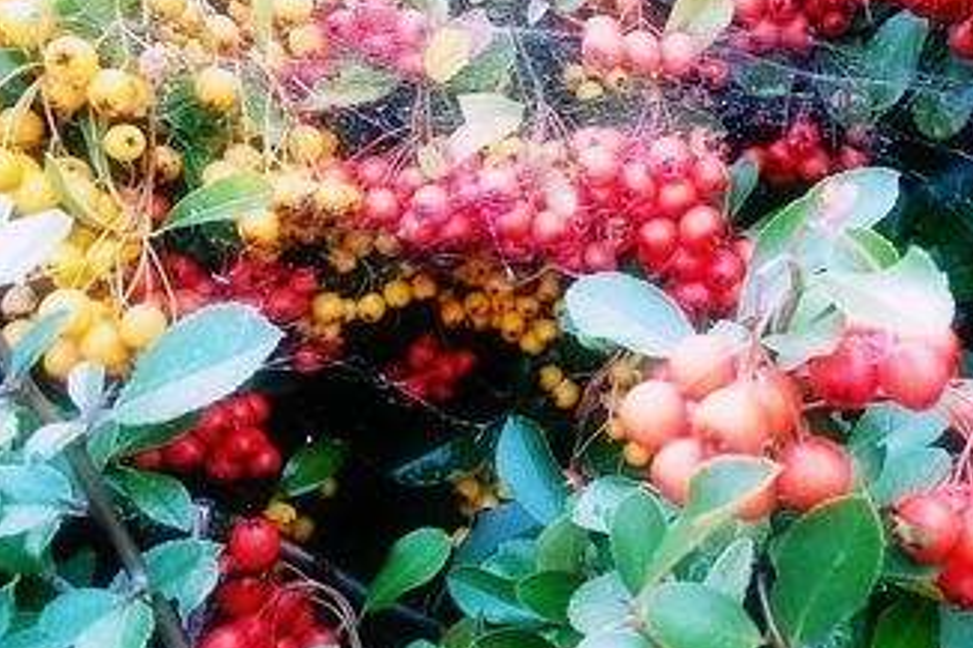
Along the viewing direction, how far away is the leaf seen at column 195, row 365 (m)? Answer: about 0.201 m
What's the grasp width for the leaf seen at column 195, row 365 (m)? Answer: about 0.009 m
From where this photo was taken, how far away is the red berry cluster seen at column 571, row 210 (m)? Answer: about 0.245 m
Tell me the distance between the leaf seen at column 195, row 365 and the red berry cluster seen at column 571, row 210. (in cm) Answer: about 6.1 cm
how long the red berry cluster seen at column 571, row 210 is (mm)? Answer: about 50 mm
